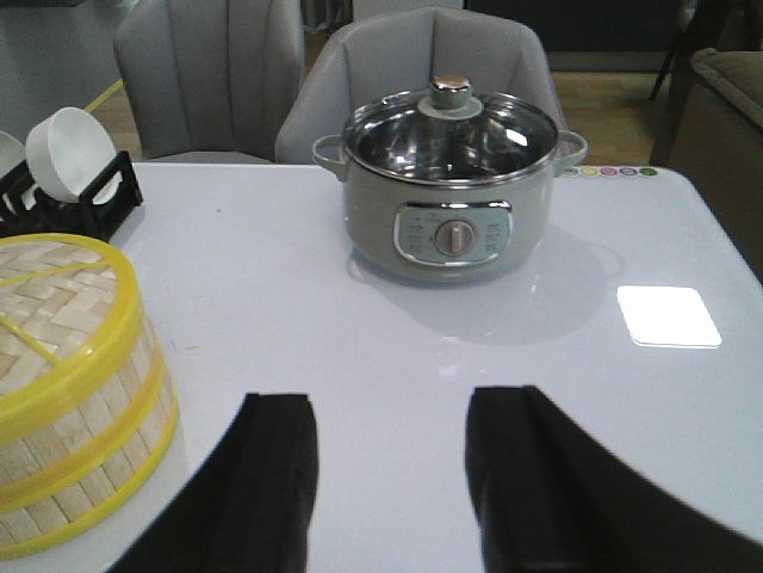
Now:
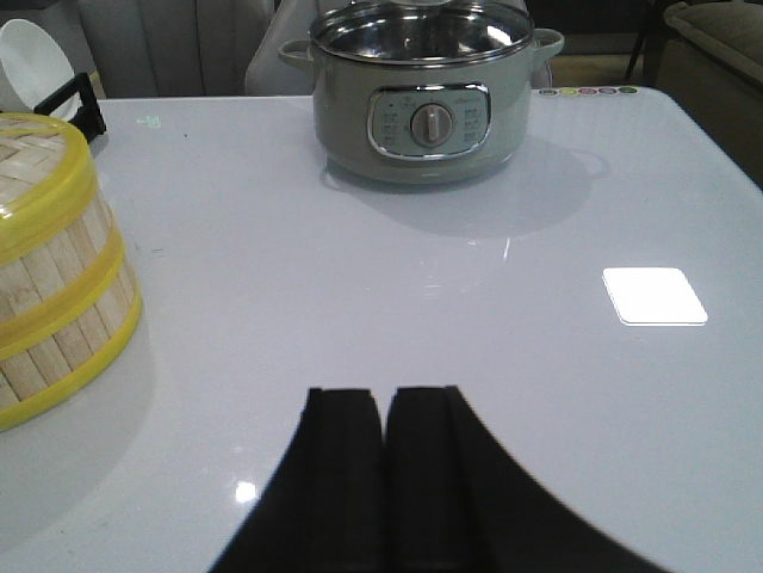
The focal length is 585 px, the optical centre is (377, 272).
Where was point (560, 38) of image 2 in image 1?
[584, 145]
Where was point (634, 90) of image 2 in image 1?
[655, 171]
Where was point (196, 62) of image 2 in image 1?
[225, 97]
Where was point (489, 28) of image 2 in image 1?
[515, 134]
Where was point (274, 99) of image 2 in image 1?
[303, 168]
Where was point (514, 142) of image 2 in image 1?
[533, 245]
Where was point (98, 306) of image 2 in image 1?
[141, 430]
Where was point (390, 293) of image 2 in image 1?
[410, 409]
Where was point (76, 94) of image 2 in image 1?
[117, 173]
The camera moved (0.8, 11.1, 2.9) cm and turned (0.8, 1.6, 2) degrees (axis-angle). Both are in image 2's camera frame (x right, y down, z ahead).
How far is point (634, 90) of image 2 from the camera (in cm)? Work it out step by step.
Same point in image 1: (655, 171)
Lens distortion: small
Corrected for the turn = (655, 171) rotated by (-0.8, -1.6, -2) degrees = (631, 171)
Parallax in y = 171 - 90 = 81 px
Pixels from centre = 171 - 272 = -101 px
Depth = (focal length × move down - pixels from centre × move ahead) / parallax = (585 × 11.1 - (-101) × 2.9) / 81 = (6493.5 - (-292.9)) / 81 = 6786.4 / 81 = 83.8 cm
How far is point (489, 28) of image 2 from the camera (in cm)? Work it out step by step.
Same point in image 1: (515, 134)
Lens distortion: small
Corrected for the turn = (515, 134) rotated by (-0.8, -1.6, -2) degrees = (493, 139)
Parallax in y = 139 - 28 = 111 px
Pixels from centre = 139 - 272 = -133 px
Depth = (focal length × move down - pixels from centre × move ahead) / parallax = (585 × 11.1 - (-133) × 2.9) / 111 = (6493.5 - (-385.7)) / 111 = 6879.2 / 111 = 62.0 cm
